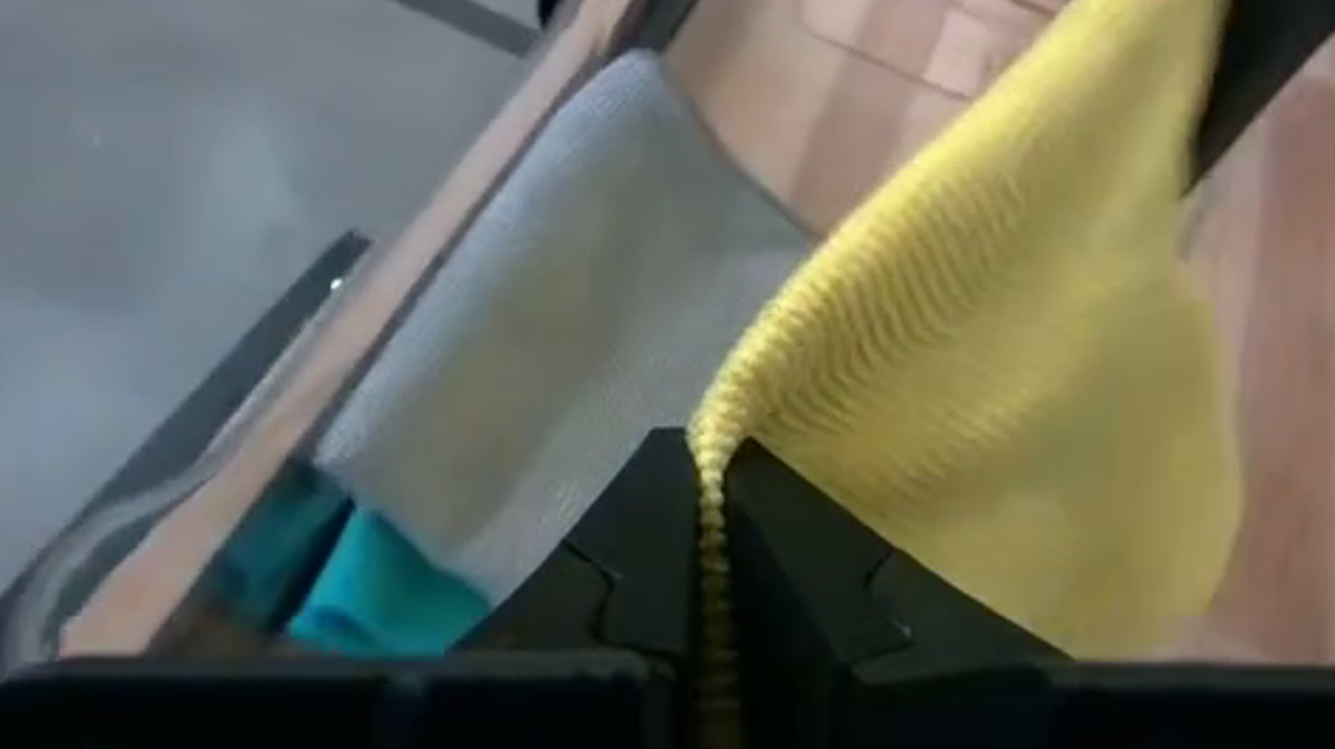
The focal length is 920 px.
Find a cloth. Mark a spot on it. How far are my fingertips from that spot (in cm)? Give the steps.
Where the fingertips would meet: at (717, 479), depth ≈ 11.0 cm
Cloth: at (620, 258), depth ≈ 24.6 cm
Ahead = object depth - fingertip depth = 24.6 - 11.0 = 13.6 cm
Right of the fingertips ≈ -1.3 cm
Down from the fingertips ≈ -3.5 cm
Distance = √(ahead² + right² + down²) = √(13.6² + (-1.3)² + (-3.5)²) = 14.1 cm
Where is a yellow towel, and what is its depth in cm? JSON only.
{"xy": [968, 371], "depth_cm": 13.3}
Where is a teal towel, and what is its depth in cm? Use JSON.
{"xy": [388, 609], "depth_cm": 22.2}
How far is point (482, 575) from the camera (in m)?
0.221
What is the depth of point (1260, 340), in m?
0.326
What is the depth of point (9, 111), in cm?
129.0
